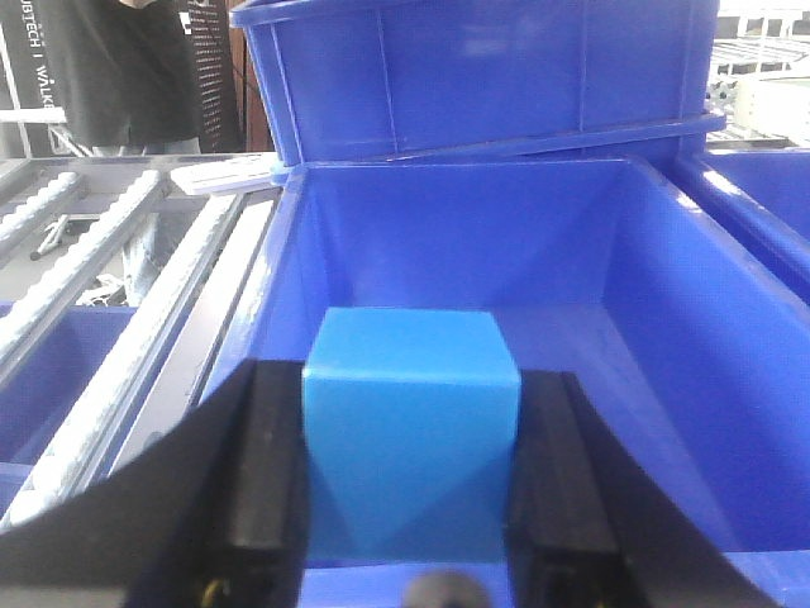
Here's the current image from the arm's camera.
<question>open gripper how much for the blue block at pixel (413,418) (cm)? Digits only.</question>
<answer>3.3</answer>
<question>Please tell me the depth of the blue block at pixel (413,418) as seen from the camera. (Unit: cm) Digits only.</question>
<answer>9.8</answer>
